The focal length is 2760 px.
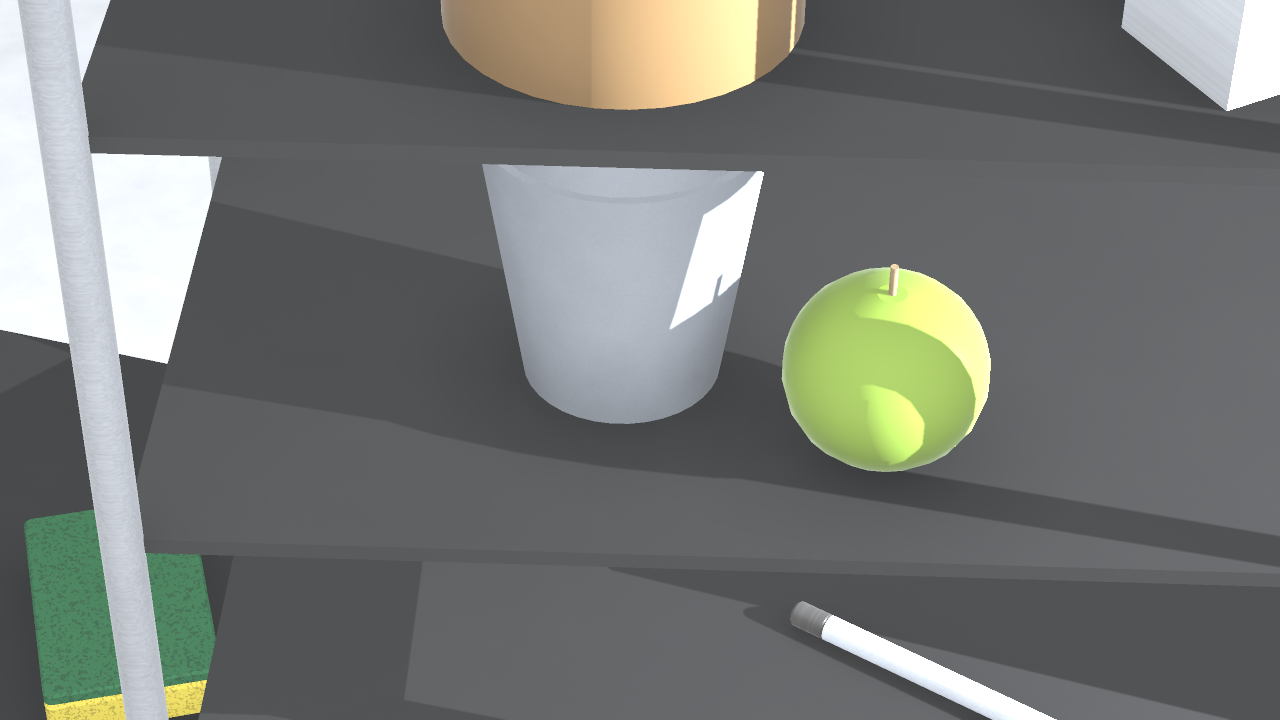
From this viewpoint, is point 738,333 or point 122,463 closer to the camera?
point 122,463

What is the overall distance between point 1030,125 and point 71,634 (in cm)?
58.6

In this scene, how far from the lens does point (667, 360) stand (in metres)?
0.855

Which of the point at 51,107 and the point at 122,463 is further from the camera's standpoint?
the point at 122,463

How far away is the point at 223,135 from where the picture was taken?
0.738 metres

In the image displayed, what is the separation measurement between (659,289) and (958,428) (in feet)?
0.326

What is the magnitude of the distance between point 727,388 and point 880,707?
0.157 metres

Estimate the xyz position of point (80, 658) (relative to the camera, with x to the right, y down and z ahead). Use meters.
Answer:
(-0.237, 0.127, 1.170)

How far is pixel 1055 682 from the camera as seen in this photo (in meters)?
0.990

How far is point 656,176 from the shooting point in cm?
89.4

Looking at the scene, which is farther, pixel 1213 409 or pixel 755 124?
pixel 1213 409

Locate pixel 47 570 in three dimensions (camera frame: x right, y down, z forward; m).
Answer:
(-0.260, 0.093, 1.212)

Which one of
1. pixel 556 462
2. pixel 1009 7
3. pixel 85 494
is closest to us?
pixel 1009 7

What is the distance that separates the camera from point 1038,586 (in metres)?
1.029

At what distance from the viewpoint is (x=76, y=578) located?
1.208m

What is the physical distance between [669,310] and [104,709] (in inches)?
17.03

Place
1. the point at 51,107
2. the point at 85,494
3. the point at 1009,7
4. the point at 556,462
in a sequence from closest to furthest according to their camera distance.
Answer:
the point at 51,107 → the point at 1009,7 → the point at 556,462 → the point at 85,494

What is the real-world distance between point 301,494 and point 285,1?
154 millimetres

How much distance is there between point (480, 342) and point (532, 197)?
0.103m

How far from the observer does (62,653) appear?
3.844 feet

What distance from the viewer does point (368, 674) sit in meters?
0.989

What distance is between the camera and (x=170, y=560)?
1218mm

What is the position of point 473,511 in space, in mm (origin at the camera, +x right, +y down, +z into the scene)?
(-51, 46, 840)
